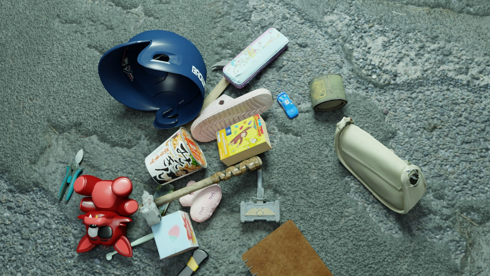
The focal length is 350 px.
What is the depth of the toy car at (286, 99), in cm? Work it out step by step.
Endpoints: (277, 81), (298, 113)
Actual size ≈ 10.3 cm
Size in the image = √((298 - 277)² + (113 - 81)²) = 38 px
Distance = focal length · actual size / size in the image = 350 · 10.3 / 38 = 94.9 cm
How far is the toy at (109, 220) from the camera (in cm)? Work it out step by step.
Endpoints: (123, 176), (123, 255)
Actual size ≈ 20.1 cm
Size in the image = 255 - 176 = 79 px
Distance = focal length · actual size / size in the image = 350 · 20.1 / 79 = 89.1 cm
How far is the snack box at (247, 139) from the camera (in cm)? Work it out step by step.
Endpoints: (218, 150), (267, 130)
Actual size ≈ 13.5 cm
Size in the image = √((267 - 218)² + (150 - 130)²) = 53 px
Distance = focal length · actual size / size in the image = 350 · 13.5 / 53 = 89.2 cm
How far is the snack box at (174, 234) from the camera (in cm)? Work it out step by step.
Endpoints: (166, 215), (179, 254)
Actual size ≈ 10.1 cm
Size in the image = √((179 - 166)² + (254 - 215)²) = 41 px
Distance = focal length · actual size / size in the image = 350 · 10.1 / 41 = 86.2 cm
